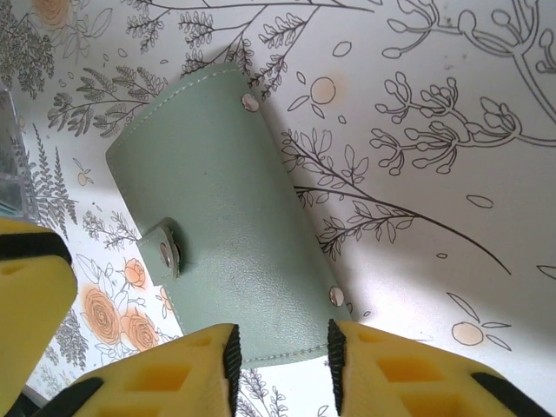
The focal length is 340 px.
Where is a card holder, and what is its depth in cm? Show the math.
Position in the image: (228, 243)
Endpoints: (160, 94), (282, 363)
Apparent size = sqrt((282 - 160)**2 + (363 - 94)**2) = 295 px
Actual size ~ 10.4 cm
Depth = focal length * actual size / apparent size = 340 * 10.4 / 295 = 12.0 cm
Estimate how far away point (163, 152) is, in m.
0.122
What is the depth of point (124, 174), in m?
0.138
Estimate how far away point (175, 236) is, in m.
0.129
